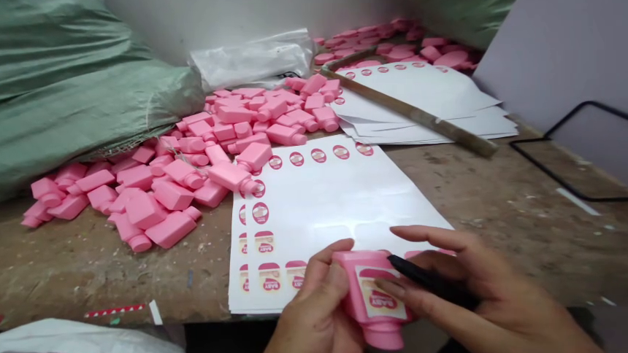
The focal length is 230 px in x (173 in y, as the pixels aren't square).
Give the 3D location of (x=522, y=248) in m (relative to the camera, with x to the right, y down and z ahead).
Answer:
(0.222, 0.106, 0.341)

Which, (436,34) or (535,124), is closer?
(535,124)

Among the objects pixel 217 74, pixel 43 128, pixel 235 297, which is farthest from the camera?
pixel 217 74

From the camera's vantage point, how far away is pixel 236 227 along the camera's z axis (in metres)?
0.317

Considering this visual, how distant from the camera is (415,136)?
1.605 feet

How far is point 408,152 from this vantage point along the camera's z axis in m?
0.467

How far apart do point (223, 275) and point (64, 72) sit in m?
0.680

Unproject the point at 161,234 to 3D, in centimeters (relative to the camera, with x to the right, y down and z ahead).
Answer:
(-22.2, 11.5, 29.1)

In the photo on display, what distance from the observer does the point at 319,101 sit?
0.568 metres

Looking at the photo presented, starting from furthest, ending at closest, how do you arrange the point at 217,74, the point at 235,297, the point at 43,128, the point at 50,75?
1. the point at 217,74
2. the point at 50,75
3. the point at 43,128
4. the point at 235,297

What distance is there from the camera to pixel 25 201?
37.9 cm

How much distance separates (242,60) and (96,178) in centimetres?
59.2

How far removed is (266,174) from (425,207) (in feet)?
0.757

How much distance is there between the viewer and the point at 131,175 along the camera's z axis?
15.59 inches

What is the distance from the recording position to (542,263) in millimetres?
328

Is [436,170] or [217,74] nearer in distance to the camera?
[436,170]

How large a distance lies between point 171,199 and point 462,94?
0.620 meters

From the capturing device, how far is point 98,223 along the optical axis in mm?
339

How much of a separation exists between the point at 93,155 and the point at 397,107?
64.7cm

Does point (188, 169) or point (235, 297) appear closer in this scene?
point (235, 297)

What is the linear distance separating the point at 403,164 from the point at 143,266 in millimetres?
469

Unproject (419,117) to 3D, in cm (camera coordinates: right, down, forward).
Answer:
(18.8, -15.0, 51.2)

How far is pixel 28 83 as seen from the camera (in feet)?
1.101
